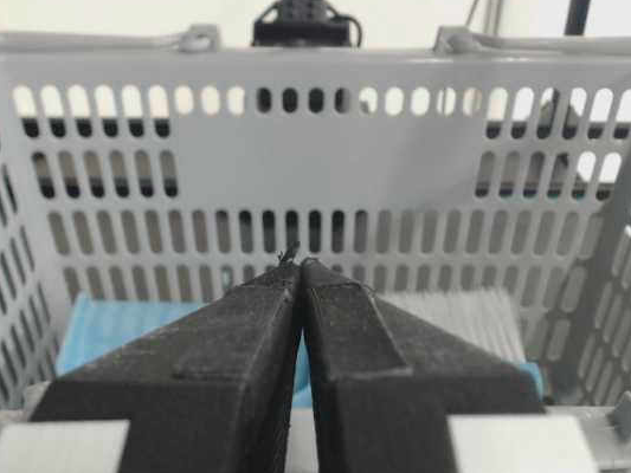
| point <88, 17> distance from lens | 98.1 centimetres |
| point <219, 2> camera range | 96.6 centimetres |
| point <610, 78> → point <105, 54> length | 25.9 centimetres |
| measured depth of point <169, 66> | 38.2 centimetres |
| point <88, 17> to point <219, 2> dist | 17.4 centimetres |
